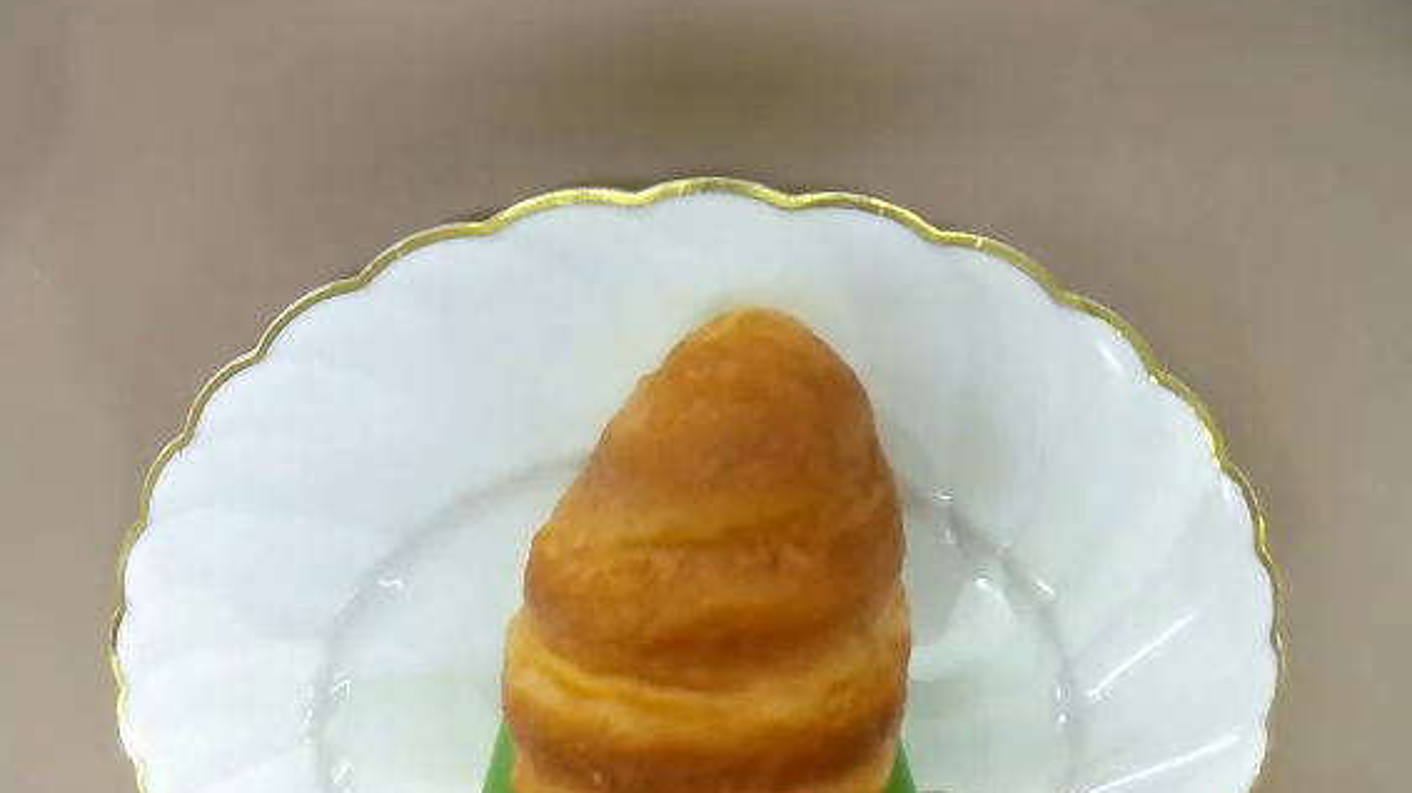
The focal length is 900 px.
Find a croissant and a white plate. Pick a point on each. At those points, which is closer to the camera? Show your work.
Croissant: at (707, 657), depth ≈ 10.8 cm
White plate: at (350, 495), depth ≈ 13.2 cm
Depths: 10.8 < 13.2
Closer: croissant
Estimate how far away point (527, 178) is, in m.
0.123
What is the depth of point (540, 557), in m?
0.123
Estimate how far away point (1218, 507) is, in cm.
12.1
